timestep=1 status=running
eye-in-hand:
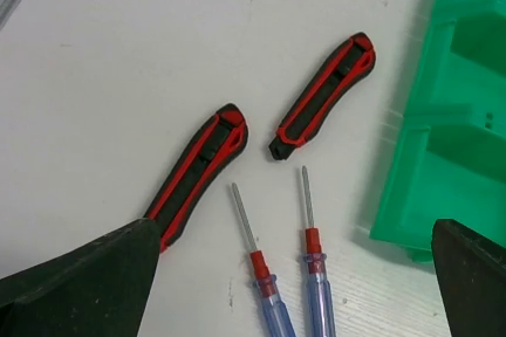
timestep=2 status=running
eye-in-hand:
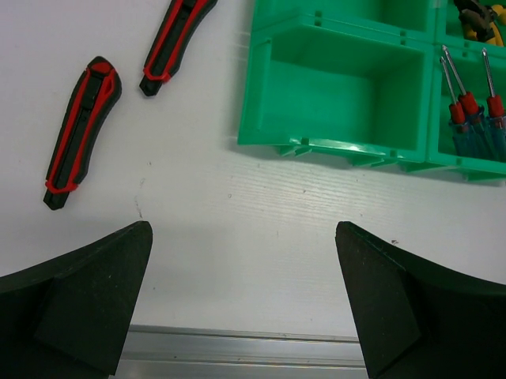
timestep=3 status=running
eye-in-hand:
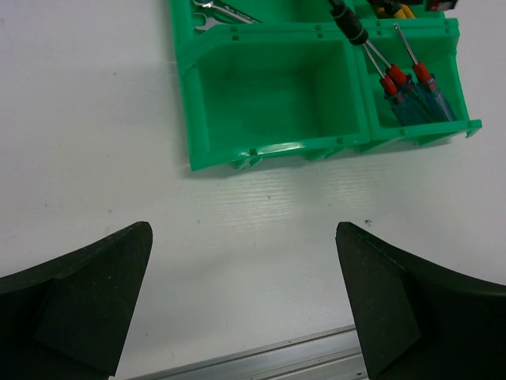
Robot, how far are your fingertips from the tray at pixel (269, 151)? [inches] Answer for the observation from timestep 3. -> Roughly 5.8 inches.
